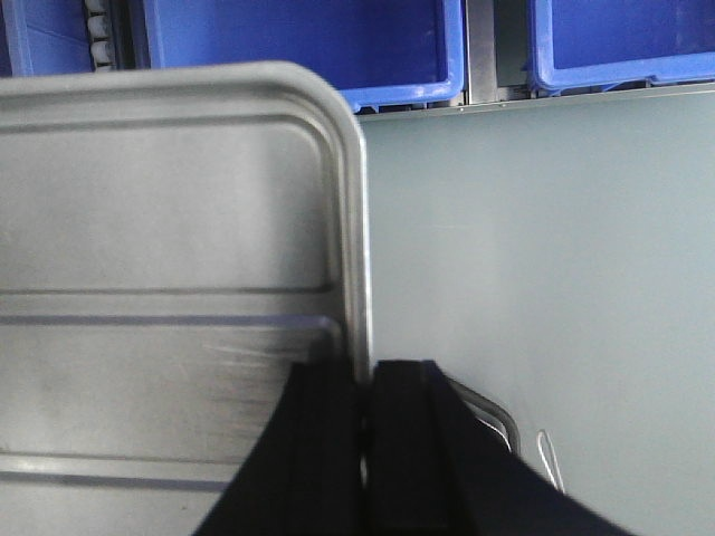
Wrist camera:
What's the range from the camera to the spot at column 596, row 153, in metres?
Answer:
0.91 m
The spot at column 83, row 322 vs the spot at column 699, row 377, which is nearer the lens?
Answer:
the spot at column 83, row 322
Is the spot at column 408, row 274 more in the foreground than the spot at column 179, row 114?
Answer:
nope
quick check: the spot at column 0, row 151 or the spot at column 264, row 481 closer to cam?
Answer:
the spot at column 264, row 481
